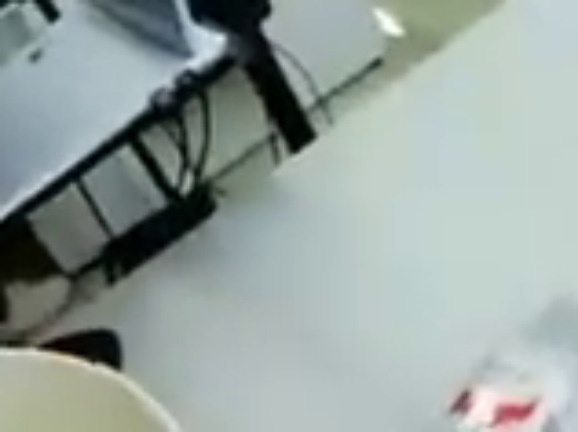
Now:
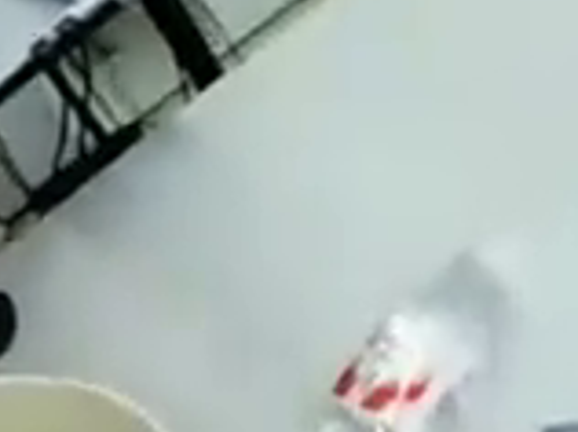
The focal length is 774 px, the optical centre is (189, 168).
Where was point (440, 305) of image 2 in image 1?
[541, 342]
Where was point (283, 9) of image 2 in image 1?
[355, 78]
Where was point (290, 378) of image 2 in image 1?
[398, 409]
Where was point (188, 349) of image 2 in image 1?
[297, 384]
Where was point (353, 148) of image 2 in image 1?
[449, 202]
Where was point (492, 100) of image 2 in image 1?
out of view
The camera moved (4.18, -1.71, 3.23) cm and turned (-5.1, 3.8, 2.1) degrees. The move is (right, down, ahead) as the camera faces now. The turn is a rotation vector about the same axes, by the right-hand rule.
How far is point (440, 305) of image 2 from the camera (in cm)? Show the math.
In image 1: (541, 342)
Lens distortion: too large to triangulate
Depth by eye: about 35.4 cm
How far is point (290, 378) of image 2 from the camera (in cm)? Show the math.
In image 1: (398, 409)
Lens distortion: too large to triangulate
Depth by eye: about 41.5 cm
